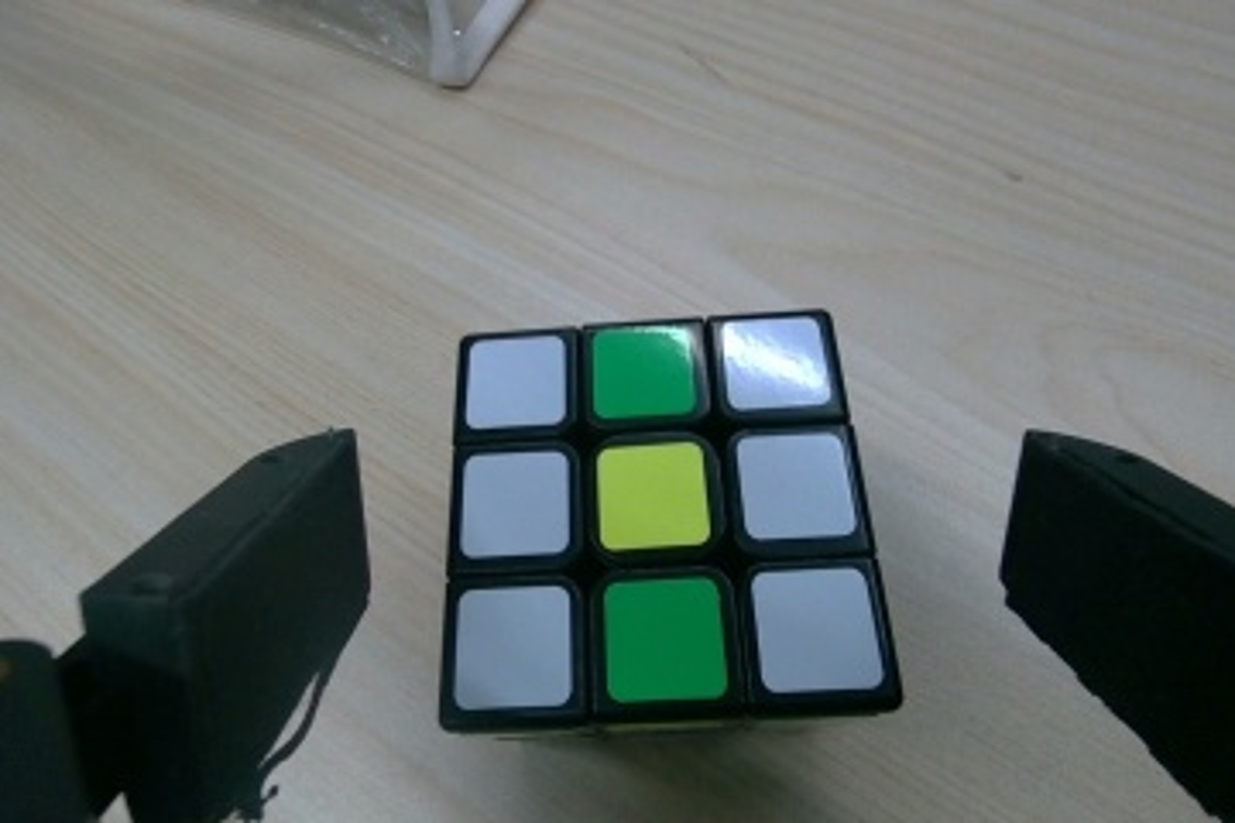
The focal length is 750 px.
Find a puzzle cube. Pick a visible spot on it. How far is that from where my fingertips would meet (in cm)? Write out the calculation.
Where the fingertips would meet: at (678, 454), depth ≈ 11.2 cm
Puzzle cube: at (663, 601), depth ≈ 9.4 cm
Forward = object depth − fingertip depth = 9.4 − 11.2 = -1.8 cm
Right of the fingertips ≈ -0.3 cm
Down from the fingertips ≈ 1.8 cm
Straight-line distance = √(forward² + right² + down²) = √((-1.8)² + (-0.3)² + 1.8²) = 2.6 cm
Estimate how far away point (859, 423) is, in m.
0.164
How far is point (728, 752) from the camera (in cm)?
13.7
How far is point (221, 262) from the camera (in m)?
0.196
